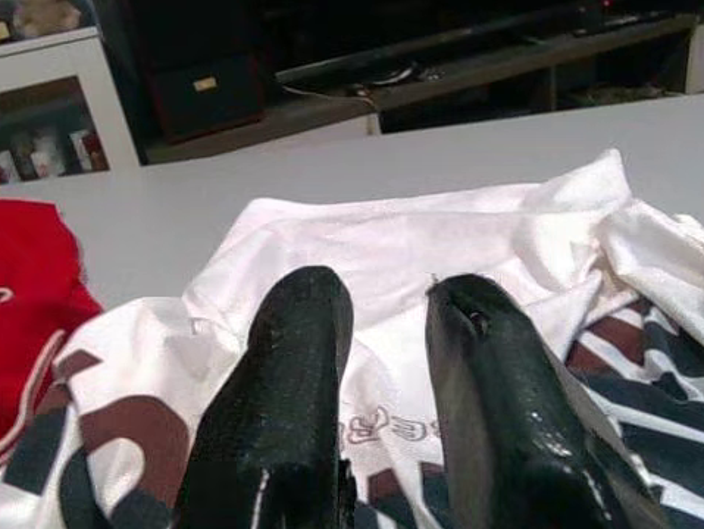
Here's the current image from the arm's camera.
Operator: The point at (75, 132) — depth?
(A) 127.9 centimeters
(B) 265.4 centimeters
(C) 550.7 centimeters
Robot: A
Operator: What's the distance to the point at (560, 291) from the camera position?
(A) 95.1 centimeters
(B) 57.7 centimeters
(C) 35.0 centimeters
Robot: C
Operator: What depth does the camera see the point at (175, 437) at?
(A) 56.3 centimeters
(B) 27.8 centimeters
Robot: B
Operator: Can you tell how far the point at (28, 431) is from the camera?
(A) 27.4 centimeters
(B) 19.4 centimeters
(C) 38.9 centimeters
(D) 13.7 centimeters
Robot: A
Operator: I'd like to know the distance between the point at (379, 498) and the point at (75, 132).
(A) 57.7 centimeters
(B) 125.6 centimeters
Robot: B
